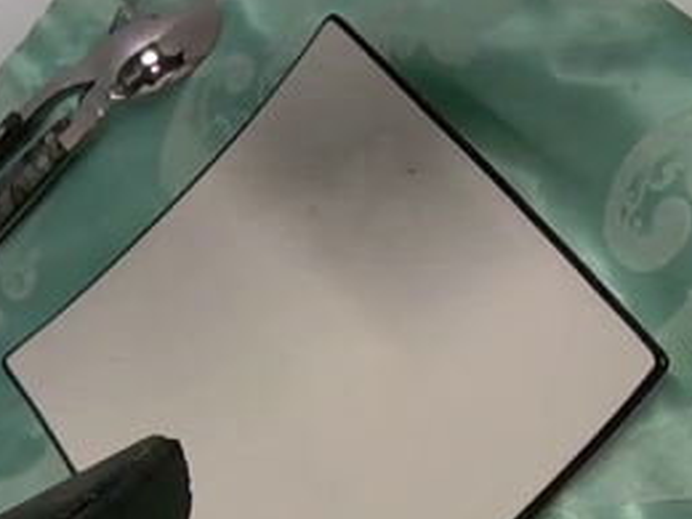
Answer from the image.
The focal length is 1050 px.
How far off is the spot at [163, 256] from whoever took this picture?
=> 18.4 in.
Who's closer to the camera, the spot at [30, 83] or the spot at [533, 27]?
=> The spot at [533, 27].
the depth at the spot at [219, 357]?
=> 17.2 in.
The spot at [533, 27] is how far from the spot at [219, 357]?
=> 7.2 in.
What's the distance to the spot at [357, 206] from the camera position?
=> 16.8 in.
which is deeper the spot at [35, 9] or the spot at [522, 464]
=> The spot at [35, 9].
